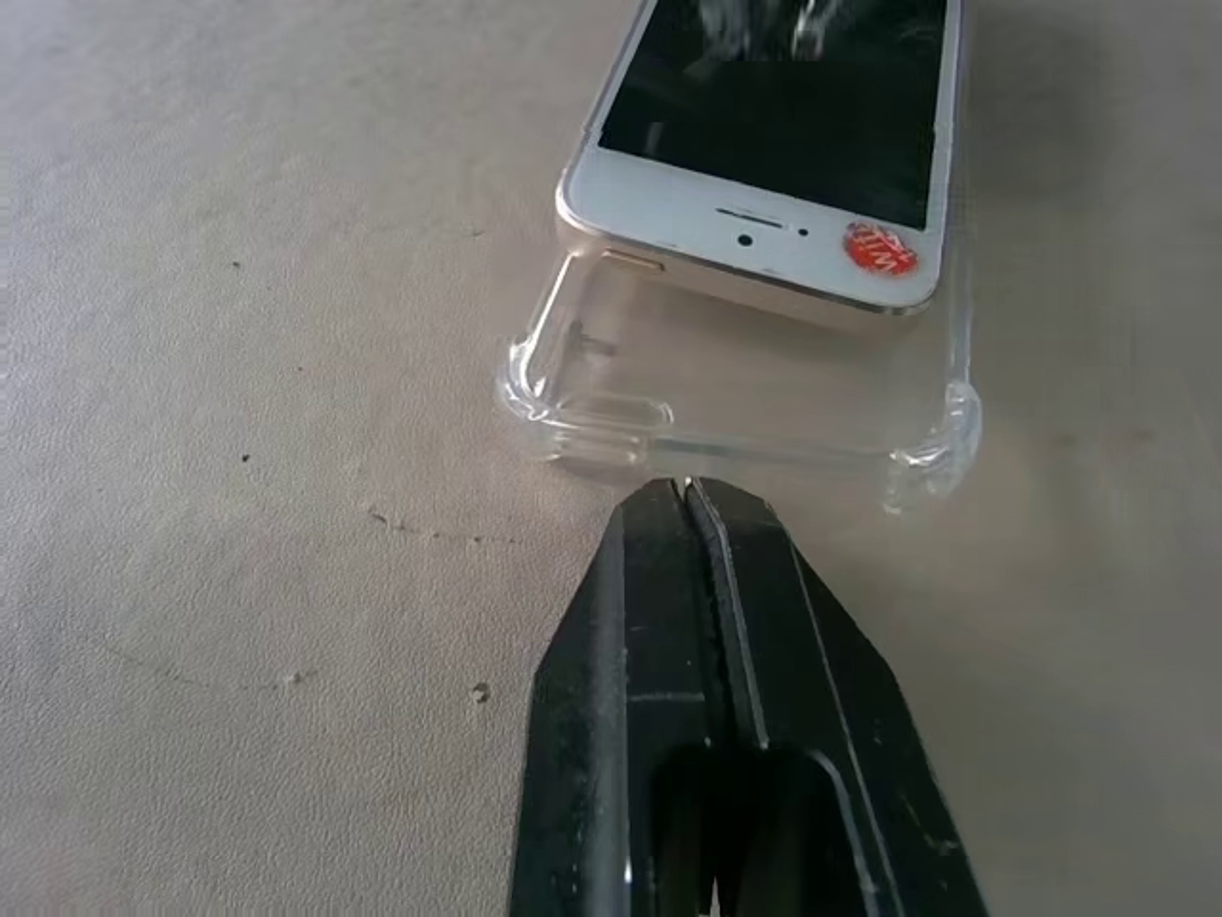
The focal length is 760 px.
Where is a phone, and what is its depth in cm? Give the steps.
Position in the image: (760, 163)
Edges: (583, 141), (949, 165)
Size in the image = √((949 − 583)² + (165 − 141)²) = 367 px
True size ≈ 5.9 cm
Depth = focal length × true size ÷ size in the image = 760 × 5.9 ÷ 367 = 12.2 cm
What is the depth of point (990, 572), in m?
0.108
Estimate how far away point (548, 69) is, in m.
0.146
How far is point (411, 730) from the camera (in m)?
0.094
